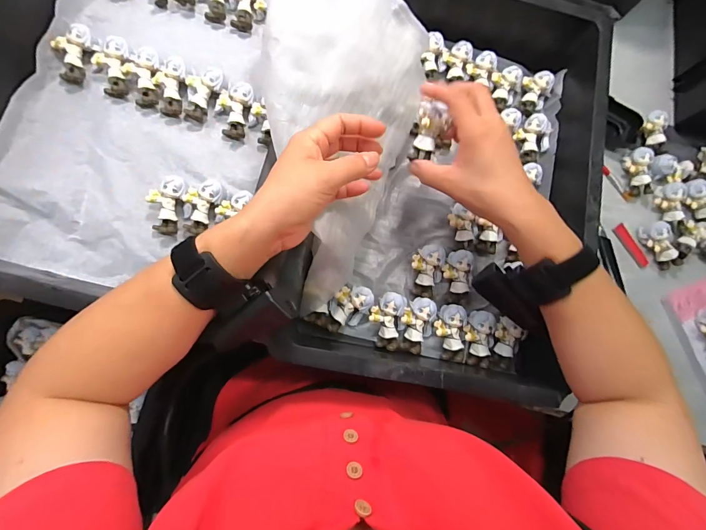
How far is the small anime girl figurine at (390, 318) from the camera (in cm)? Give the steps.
Edge pixels: (391, 291), (381, 348)
True size ≈ 6.6 cm
Apparent size = √((391 − 381)² + (348 − 291)²) = 58 px
Focal length ≈ 350 px
Depth = focal length × true size ÷ apparent size = 350 × 6.6 ÷ 58 = 39.8 cm
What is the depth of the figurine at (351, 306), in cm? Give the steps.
Edge pixels: (328, 303), (374, 303)
True size ≈ 5.1 cm
Apparent size = 374 − 328 = 46 px
Depth = focal length × true size ÷ apparent size = 350 × 5.1 ÷ 46 = 38.8 cm
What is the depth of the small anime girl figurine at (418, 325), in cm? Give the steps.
Edge pixels: (426, 297), (411, 352)
True size ≈ 6.7 cm
Apparent size = √((426 − 411)² + (352 − 297)²) = 57 px
Depth = focal length × true size ÷ apparent size = 350 × 6.7 ÷ 57 = 41.1 cm
